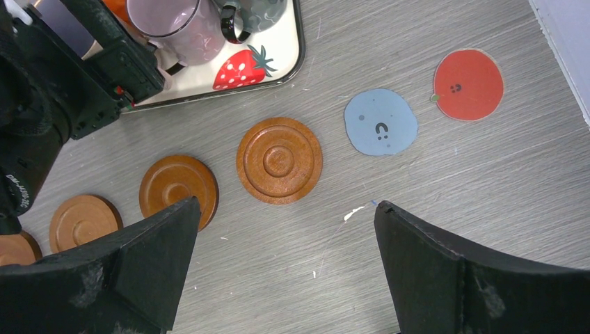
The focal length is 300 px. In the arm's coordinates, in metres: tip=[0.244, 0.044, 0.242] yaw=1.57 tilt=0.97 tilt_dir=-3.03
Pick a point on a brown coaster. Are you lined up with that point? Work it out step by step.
Brown coaster: at (279, 151)
Going straight down, the gripper lands at: (319, 201)
Offset right in the image ≈ -0.049 m
Offset up in the image ≈ 0.063 m
Image right, in the arm's axes = (cos(yaw), sin(yaw)) = (cos(1.57), sin(1.57)) = (0.001, 1.000)
Image up, in the arm's axes = (-sin(yaw), cos(yaw)) = (-1.000, 0.001)
Move = offset right × image right + offset up × image up = -0.049 × (0.001, 1.000) + 0.063 × (-1.000, 0.001) = (-0.063, -0.049) m
Goal = tip + move = (0.244, 0.044) + (-0.063, -0.049) = (0.181, -0.005) m
Length of the move = √((-0.063)² + (-0.049)²) = 0.080 m
Lined up (within 0.02 m)? 0.080 ≥ 0.02, so no
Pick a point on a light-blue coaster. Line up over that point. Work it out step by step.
Light-blue coaster: at (380, 118)
Going straight down, the gripper lands at: (319, 201)
Offset right in the image ≈ 0.076 m
Offset up in the image ≈ 0.101 m
Image right, in the arm's axes = (cos(yaw), sin(yaw)) = (cos(1.57), sin(1.57)) = (0.001, 1.000)
Image up, in the arm's axes = (-sin(yaw), cos(yaw)) = (-1.000, 0.001)
Move = offset right × image right + offset up × image up = 0.076 × (0.001, 1.000) + 0.101 × (-1.000, 0.001) = (-0.101, 0.076) m
Goal = tip + move = (0.244, 0.044) + (-0.101, 0.076) = (0.143, 0.120) m
Length of the move = √((-0.101)² + 0.076²) = 0.126 m
Lined up before moving (within 0.02 m)? 0.126 ≥ 0.02, so no
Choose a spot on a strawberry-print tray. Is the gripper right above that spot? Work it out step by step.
Strawberry-print tray: at (252, 65)
Going straight down, the gripper lands at: (319, 201)
Offset right in the image ≈ -0.085 m
Offset up in the image ≈ 0.178 m
Image right, in the arm's axes = (cos(yaw), sin(yaw)) = (cos(1.57), sin(1.57)) = (0.001, 1.000)
Image up, in the arm's axes = (-sin(yaw), cos(yaw)) = (-1.000, 0.001)
Move = offset right × image right + offset up × image up = -0.085 × (0.001, 1.000) + 0.178 × (-1.000, 0.001) = (-0.178, -0.085) m
Goal = tip + move = (0.244, 0.044) + (-0.178, -0.085) = (0.066, -0.041) m
Length of the move = √((-0.178)² + (-0.085)²) = 0.197 m
Lined up (within 0.02 m)? 0.197 ≥ 0.02, so no
